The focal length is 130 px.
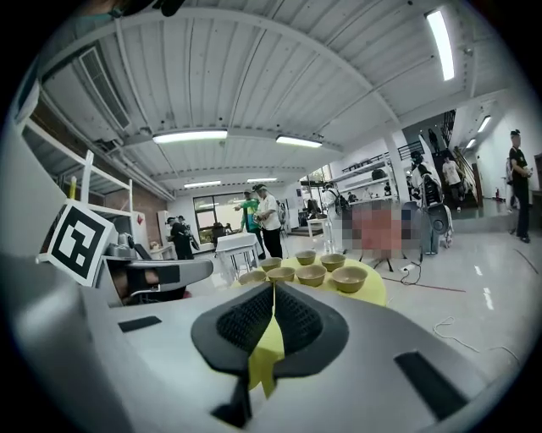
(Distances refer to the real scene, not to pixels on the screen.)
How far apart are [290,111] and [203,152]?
7.777ft

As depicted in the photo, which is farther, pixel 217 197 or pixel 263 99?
pixel 217 197

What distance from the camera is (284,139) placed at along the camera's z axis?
248.9 centimetres

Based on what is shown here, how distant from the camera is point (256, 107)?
6.196ft

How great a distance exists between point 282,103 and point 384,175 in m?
2.82

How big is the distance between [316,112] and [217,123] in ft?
6.69

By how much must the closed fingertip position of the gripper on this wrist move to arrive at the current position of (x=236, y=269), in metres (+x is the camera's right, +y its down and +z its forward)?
(-0.882, 1.153, 2.719)

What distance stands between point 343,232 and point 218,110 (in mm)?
3434

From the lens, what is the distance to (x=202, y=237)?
200.18 inches

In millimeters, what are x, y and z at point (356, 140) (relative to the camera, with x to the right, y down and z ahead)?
(2600, -2450, 3260)

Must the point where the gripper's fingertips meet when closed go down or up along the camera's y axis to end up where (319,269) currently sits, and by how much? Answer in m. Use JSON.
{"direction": "down", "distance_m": 0.157}

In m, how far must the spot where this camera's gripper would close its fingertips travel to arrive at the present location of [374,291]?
0.43

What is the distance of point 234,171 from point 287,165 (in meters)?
2.10

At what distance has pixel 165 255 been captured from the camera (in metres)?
2.80

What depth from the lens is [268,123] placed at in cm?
237.1

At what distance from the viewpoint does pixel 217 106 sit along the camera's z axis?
1656 mm

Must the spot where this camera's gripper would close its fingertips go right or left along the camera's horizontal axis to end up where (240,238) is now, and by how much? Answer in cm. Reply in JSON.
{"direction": "left", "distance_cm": 55.5}

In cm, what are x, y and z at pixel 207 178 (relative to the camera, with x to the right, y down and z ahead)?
(-252.1, -149.4, 441.0)

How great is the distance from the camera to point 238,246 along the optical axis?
206.5cm

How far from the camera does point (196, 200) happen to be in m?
5.02

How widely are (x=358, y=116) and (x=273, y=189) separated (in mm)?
4494

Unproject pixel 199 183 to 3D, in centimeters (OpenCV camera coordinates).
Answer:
(-265.7, -124.7, 406.6)

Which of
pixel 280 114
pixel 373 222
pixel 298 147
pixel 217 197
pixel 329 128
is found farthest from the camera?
pixel 217 197

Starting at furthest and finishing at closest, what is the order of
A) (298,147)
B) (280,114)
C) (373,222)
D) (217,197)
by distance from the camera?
(217,197) > (298,147) > (280,114) > (373,222)

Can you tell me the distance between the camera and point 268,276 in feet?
1.70

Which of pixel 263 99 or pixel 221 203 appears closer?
pixel 263 99

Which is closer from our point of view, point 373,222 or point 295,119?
point 373,222
